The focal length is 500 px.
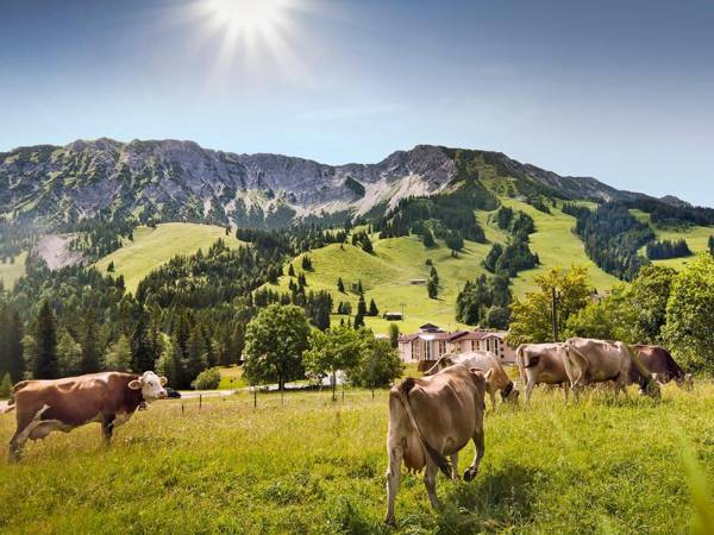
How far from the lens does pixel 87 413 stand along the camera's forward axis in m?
14.7

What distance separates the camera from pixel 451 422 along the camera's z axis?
10266 millimetres

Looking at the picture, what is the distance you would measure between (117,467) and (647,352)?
2584 centimetres

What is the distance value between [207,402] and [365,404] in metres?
53.0

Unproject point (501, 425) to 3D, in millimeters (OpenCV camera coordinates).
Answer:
(4302, 4692, 14984)

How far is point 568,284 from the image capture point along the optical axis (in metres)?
59.7

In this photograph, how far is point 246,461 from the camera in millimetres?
12305

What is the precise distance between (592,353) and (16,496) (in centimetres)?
1892

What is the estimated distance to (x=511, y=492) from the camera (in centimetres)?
1041

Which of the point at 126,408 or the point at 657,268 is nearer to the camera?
the point at 126,408

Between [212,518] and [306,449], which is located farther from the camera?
[306,449]

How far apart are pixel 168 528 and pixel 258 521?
165cm

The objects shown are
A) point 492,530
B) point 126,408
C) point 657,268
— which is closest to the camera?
point 492,530

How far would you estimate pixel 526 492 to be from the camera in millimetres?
10266

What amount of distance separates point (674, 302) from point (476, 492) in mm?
44809

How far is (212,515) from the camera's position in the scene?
9852 mm

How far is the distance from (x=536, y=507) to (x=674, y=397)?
13.0 m

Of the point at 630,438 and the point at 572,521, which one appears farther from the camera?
the point at 630,438

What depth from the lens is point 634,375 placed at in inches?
842

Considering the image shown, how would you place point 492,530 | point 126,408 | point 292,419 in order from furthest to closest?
1. point 292,419
2. point 126,408
3. point 492,530

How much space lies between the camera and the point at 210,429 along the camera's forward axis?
17.0 metres

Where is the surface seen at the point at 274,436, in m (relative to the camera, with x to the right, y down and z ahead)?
(-2.43, 4.98, 14.78)

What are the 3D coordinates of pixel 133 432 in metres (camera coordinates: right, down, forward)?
(-7.38, 5.45, 16.66)
